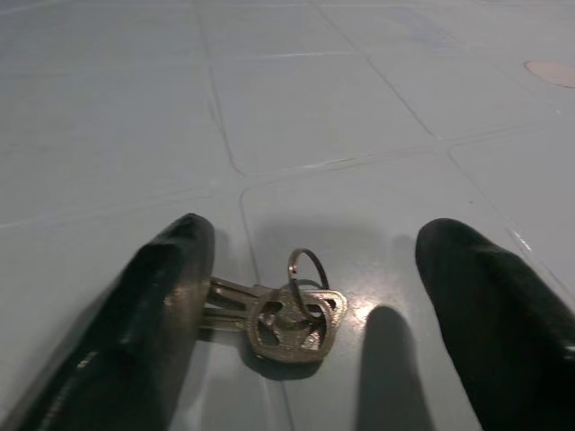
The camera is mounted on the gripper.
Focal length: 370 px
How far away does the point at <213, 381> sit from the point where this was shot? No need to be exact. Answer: Approximately 4 inches.
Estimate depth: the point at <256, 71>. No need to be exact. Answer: Approximately 8 inches.
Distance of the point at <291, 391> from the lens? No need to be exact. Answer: Approximately 4 inches.
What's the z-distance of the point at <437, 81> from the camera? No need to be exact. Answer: Approximately 9 inches.
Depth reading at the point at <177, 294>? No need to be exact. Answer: Approximately 3 inches.
